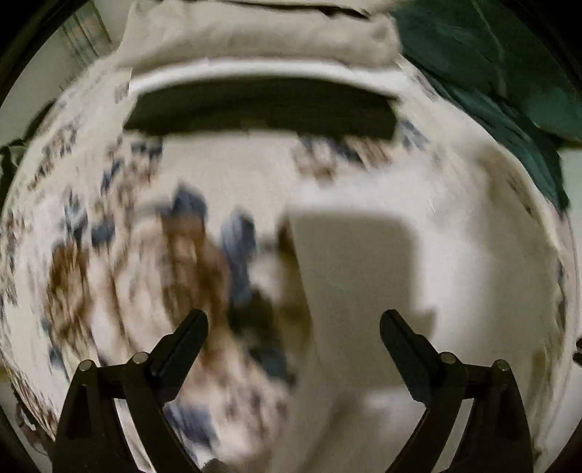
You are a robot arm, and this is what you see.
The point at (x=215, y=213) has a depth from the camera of 19.4 cm.
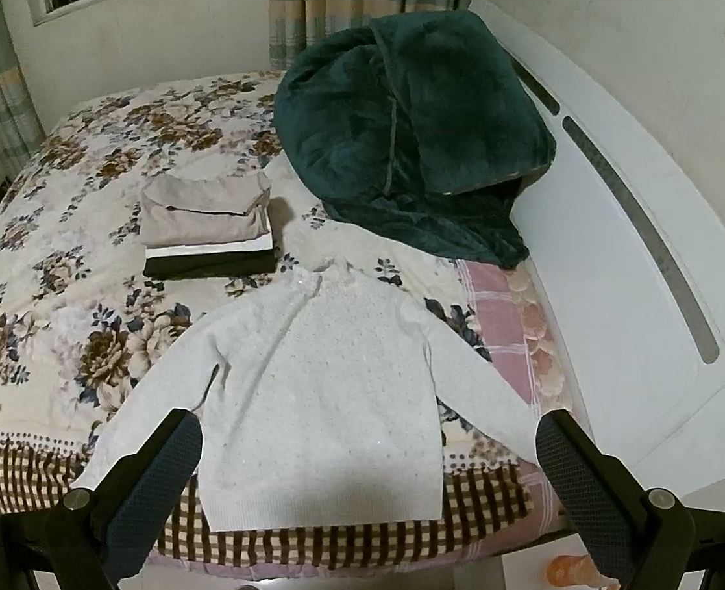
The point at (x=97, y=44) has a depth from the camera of 136.4 cm.
